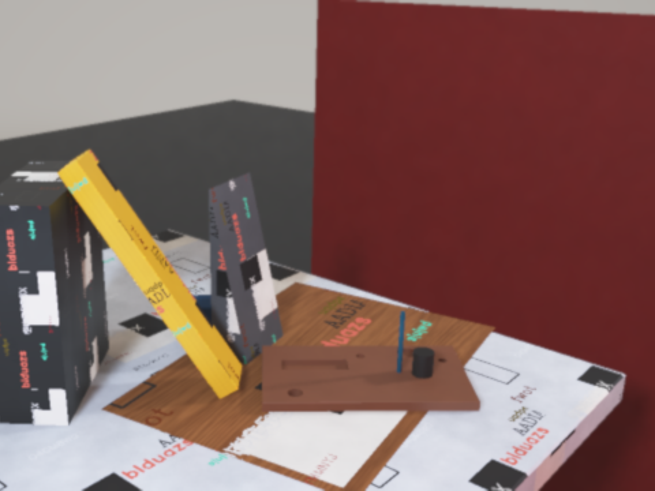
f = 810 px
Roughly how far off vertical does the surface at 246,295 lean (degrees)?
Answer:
13°
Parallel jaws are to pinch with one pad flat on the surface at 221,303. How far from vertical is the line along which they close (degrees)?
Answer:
90°
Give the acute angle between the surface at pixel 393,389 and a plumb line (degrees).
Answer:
90°
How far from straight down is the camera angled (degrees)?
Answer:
70°
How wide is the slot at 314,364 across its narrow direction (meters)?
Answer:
0.019 m
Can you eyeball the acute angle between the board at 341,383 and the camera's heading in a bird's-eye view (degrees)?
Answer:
85°
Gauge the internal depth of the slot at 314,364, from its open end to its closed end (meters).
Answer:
0.005 m
